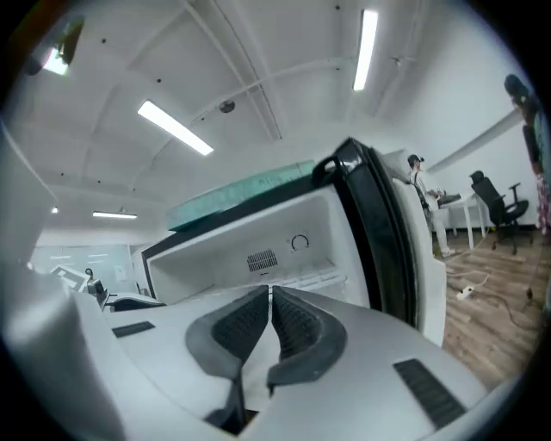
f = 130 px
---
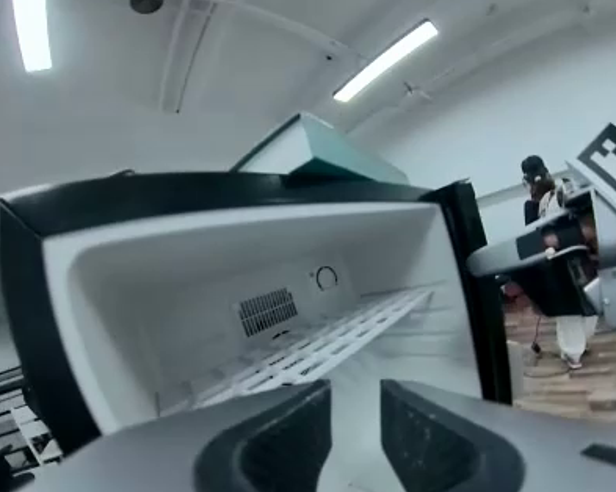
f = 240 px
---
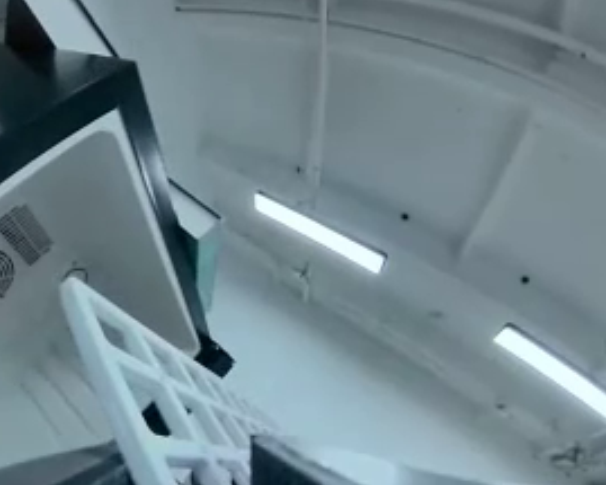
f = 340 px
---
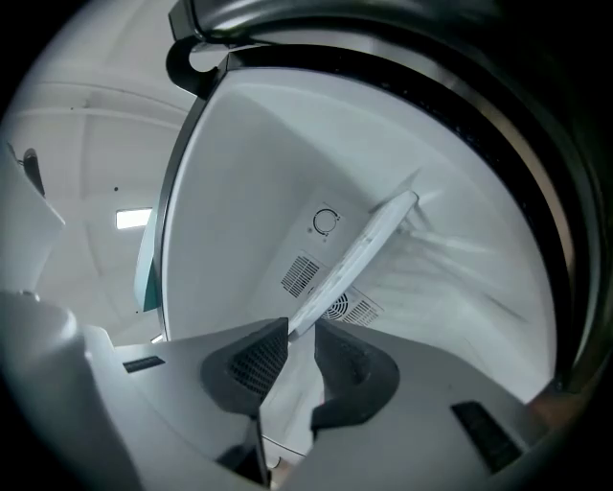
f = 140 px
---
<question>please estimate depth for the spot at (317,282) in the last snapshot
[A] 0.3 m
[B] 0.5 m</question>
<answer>A</answer>
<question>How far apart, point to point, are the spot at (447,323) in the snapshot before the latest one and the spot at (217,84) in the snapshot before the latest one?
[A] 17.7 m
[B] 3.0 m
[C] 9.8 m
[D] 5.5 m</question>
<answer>B</answer>
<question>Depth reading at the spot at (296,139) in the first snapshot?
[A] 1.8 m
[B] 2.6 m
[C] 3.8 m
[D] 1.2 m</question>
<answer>B</answer>
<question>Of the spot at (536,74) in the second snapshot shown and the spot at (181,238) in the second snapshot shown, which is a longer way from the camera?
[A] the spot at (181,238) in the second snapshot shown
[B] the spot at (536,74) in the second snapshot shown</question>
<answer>B</answer>
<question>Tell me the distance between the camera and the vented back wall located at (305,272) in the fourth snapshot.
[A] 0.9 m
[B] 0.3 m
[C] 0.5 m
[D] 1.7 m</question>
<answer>B</answer>
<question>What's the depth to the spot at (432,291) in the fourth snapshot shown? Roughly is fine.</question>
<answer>0.2 m.</answer>
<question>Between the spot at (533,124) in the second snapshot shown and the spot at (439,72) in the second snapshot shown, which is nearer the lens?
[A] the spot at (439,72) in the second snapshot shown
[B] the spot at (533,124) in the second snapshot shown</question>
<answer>B</answer>
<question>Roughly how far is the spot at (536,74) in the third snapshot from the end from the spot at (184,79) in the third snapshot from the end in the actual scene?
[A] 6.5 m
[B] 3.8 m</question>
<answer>B</answer>
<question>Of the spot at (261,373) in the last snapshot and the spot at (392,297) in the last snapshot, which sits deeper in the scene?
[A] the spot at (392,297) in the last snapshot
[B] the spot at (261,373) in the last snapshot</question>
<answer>A</answer>
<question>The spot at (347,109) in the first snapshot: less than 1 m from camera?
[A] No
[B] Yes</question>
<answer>A</answer>
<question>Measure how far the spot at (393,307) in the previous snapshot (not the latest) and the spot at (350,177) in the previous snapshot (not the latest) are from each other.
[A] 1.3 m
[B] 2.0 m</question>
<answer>A</answer>
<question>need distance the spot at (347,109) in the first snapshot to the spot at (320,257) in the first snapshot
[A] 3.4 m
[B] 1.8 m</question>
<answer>A</answer>
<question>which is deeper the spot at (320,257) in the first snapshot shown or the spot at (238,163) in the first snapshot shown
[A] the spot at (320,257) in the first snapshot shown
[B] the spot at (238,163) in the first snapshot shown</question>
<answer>B</answer>
